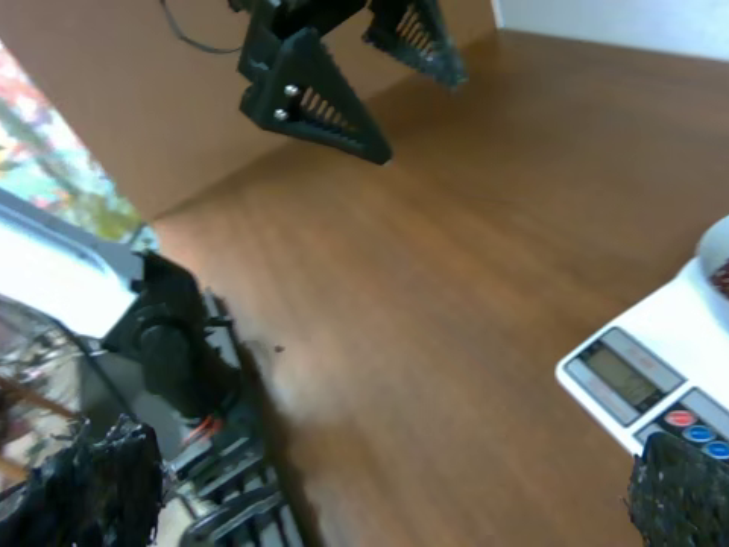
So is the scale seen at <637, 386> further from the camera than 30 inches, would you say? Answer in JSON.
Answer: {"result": false}
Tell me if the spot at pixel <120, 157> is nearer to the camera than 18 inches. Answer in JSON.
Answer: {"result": false}
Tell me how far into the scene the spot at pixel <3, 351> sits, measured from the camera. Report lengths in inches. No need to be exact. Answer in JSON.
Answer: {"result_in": 84}
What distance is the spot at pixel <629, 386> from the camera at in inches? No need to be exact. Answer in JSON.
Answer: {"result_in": 13}
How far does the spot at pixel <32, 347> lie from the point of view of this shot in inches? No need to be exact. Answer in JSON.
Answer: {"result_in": 85}
